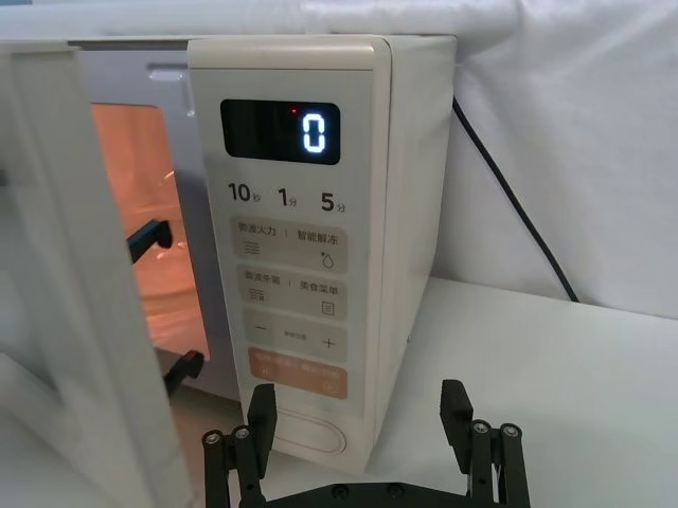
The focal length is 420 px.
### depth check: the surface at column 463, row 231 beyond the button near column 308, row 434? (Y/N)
Y.

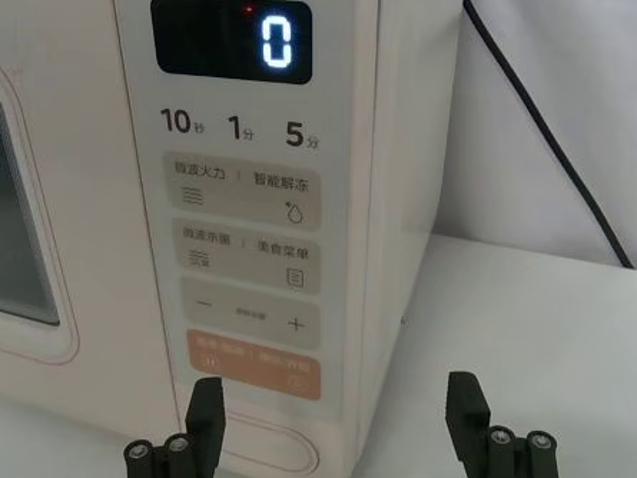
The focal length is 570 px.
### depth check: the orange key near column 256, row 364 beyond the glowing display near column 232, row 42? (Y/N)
Y.

